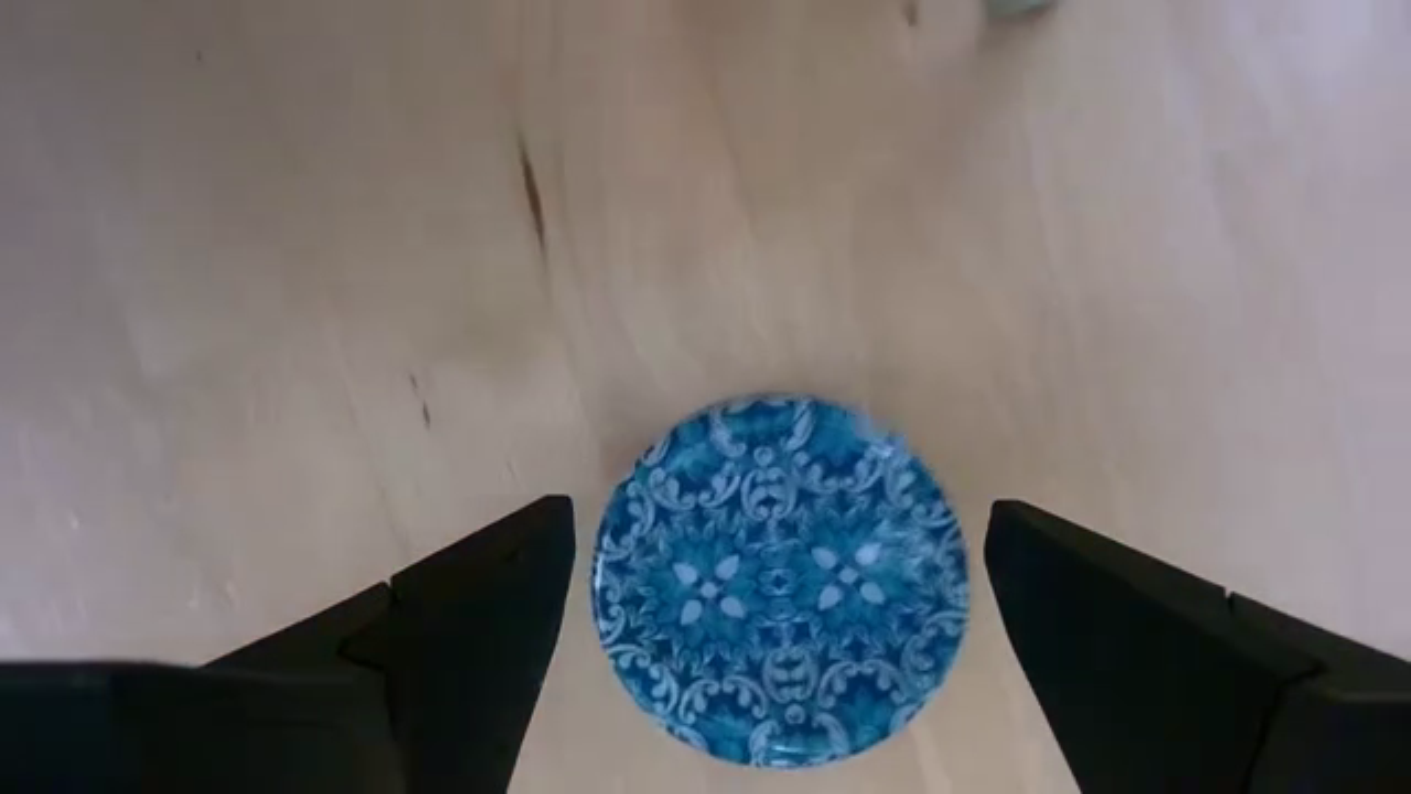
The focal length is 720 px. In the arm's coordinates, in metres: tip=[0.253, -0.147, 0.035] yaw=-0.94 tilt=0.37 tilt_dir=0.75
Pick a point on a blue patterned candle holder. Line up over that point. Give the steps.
Blue patterned candle holder: at (777, 578)
Going straight down, the gripper lands at: (776, 524)
Offset right in the image ≈ 0.000 m
Offset up in the image ≈ -0.009 m
Image right, in the arm's axes = (cos(yaw), sin(yaw)) = (cos(-0.94), sin(-0.94)) = (0.590, -0.808)
Image up, in the arm's axes = (-sin(yaw), cos(yaw)) = (0.808, 0.590)
Move = offset right × image right + offset up × image up = 0.000 × (0.590, -0.808) + (-0.009) × (0.808, 0.590) = (-0.007, -0.005) m
Target = tip + move = (0.253, -0.147) + (-0.007, -0.005) = (0.246, -0.152) m
Length of the move = √((-0.007)² + (-0.005)²) = 0.009 m
Lined up before moving (within 0.02 m)? 0.009 < 0.02, so yes
